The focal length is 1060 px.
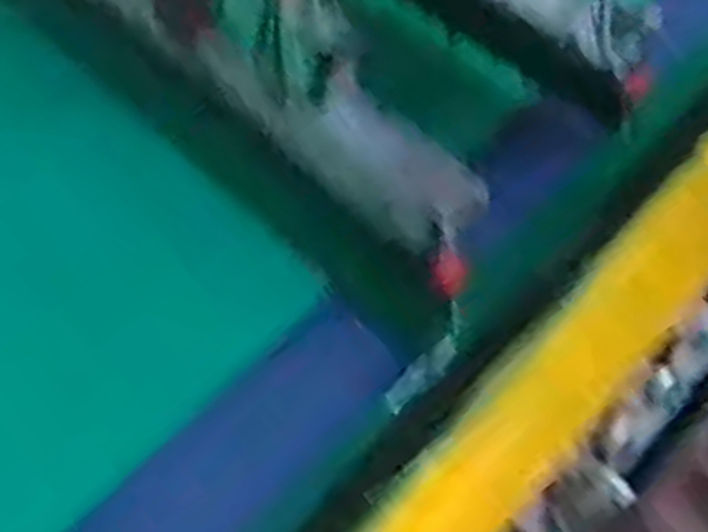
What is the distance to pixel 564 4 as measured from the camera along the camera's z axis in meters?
0.507

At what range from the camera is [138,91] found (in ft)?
1.886

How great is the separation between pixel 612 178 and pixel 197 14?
0.803ft

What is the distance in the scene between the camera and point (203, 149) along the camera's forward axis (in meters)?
0.570

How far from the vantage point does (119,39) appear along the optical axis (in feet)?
1.864

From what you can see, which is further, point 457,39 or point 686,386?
point 686,386

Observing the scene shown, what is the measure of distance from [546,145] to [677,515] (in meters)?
0.850

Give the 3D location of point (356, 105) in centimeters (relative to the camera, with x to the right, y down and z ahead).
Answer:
(0.1, -7.8, 50.8)

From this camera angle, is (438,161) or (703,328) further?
(703,328)

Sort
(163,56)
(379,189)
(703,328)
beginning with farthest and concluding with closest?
(703,328), (163,56), (379,189)

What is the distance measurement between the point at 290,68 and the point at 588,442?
0.355m

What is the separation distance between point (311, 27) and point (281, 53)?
19 millimetres

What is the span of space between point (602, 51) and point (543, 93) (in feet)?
0.304

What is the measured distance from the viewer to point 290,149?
1.694ft

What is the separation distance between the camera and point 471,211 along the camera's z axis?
1.612 ft

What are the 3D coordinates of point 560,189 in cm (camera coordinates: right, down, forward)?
(11.6, -4.4, 59.8)

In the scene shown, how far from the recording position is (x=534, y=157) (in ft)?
1.970

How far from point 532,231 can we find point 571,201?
0.027 meters

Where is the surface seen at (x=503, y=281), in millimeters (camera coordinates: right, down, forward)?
(80, 8, 576)

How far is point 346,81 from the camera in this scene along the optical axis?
0.511 meters

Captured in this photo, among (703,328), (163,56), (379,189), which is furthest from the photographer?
(703,328)

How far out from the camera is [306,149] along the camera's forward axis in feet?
1.665

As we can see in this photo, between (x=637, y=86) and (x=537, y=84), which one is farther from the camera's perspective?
(x=537, y=84)
